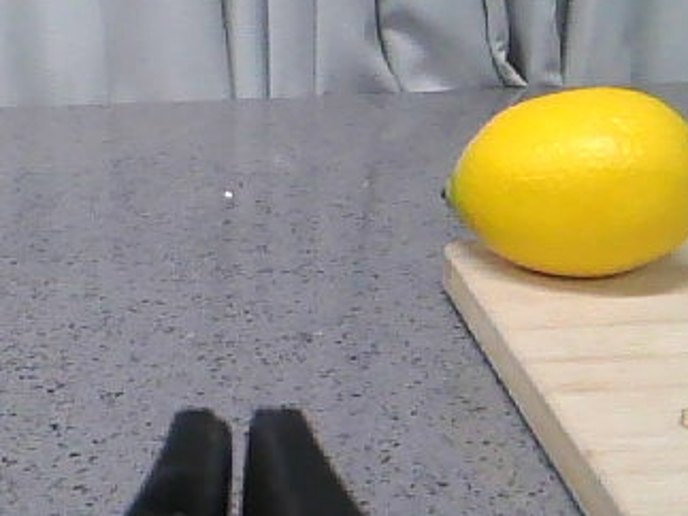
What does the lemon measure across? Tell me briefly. I'd put it at 7.3 cm.
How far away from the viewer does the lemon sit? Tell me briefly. The camera is 34.6 cm from the lemon.
